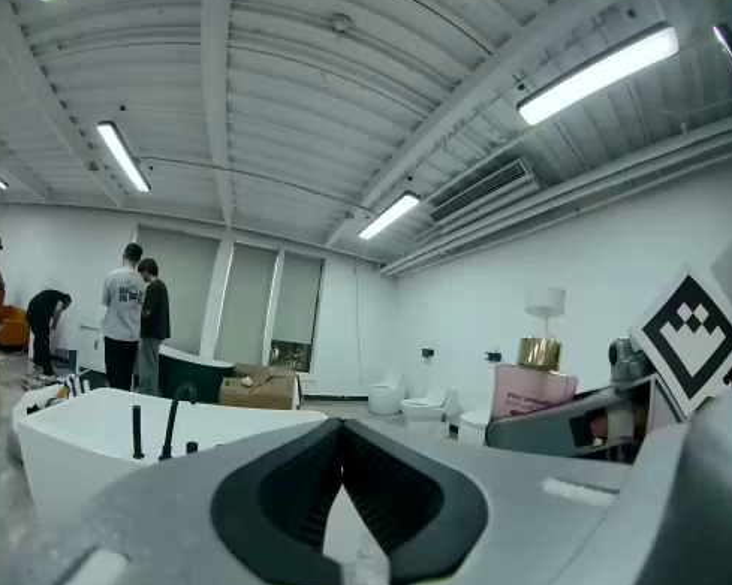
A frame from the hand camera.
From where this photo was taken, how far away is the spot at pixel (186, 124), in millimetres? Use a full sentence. The estimated depth of the spot at pixel (186, 124) from the camera is 1584 millimetres.
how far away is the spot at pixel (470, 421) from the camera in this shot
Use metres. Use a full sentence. The spot at pixel (470, 421) is at a depth of 1.860 metres.
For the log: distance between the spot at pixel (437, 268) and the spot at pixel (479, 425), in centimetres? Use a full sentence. A straight line from the spot at pixel (437, 268) to the spot at pixel (479, 425) would be 266.0 centimetres long.
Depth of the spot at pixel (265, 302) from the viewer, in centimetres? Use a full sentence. The spot at pixel (265, 302) appears at a camera distance of 374.1 centimetres.
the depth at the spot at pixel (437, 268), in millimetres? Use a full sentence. The distance between the lens and the spot at pixel (437, 268) is 3879 millimetres.
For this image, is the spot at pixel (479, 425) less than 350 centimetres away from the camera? yep
